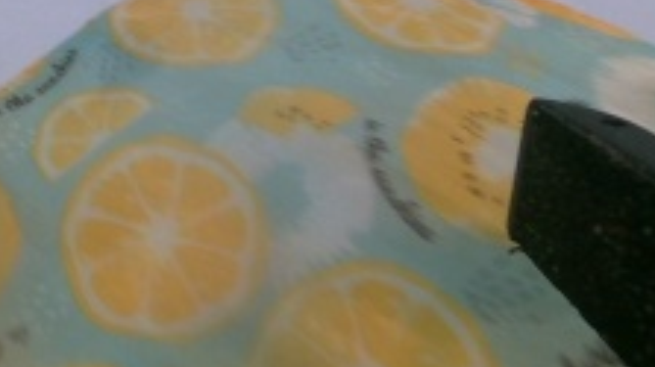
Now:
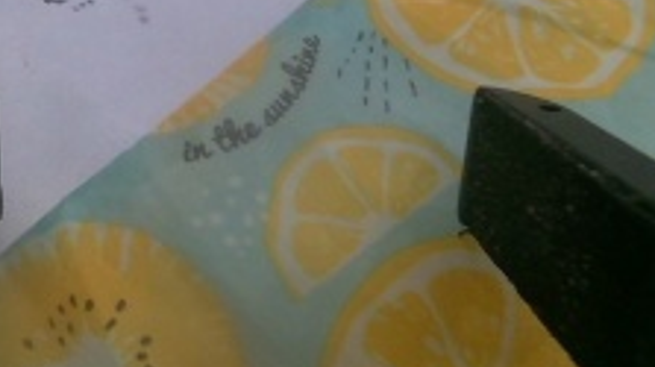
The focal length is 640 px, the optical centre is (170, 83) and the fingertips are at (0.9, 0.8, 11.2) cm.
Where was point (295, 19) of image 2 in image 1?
[65, 41]
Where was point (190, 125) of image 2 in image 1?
out of view
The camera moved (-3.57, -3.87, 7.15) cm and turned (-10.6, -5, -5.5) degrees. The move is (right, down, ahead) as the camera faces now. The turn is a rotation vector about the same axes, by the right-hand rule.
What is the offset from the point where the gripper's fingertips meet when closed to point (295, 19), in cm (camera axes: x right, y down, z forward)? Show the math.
Match in image 1: (65, 41)
Lens distortion: small
Without the rotation = (65, 41) rotated by (10.6, 5, 5.5) degrees = (130, -87)
Parallax in x = 130 − 295 = -165 px
Pixels from centre = 130 − 170 = -40 px
Depth = (focal length × move right − pixels from centre × move ahead) / parallax = (640 × (-3.57) − (-40) × 7.15) / (-165) = (-2284.8 − (-286)) / (-165) = -1998.8 / (-165) = 12.1 cm
Right of the camera = (x − centre x) × depth / focal length = (295 − 170) × 12.1 / 640 = 2.4 cm
Down from the camera = (y − centre y) × depth / focal length = (19 − 83) × 12.1 / 640 = -1.2 cm
Offset = (right, down, depth) − fingertips = (2.4, -1.2, 12.1) − (0.9, 0.8, 11.2) = (1.5, -2.0, 0.9) cm
Between the fingers? maybe
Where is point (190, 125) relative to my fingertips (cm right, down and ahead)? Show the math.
Match in image 1: out of view, so can't triangulate
Estimated depth ≈ 10.8 cm
Right of the camera = (x − centre x) × depth / focal length = (190 − 170) × 10.8 / 640 = 0.3 cm
Down from the camera = (y − centre y) × depth / focal length = (125 − 83) × 10.8 / 640 = 0.7 cm
Offset = (right, down, depth) − fingertips = (0.3, 0.7, 10.8) − (0.9, 0.8, 11.2) = (-0.6, -0.1, -0.4) cm
Between the fingers? yes
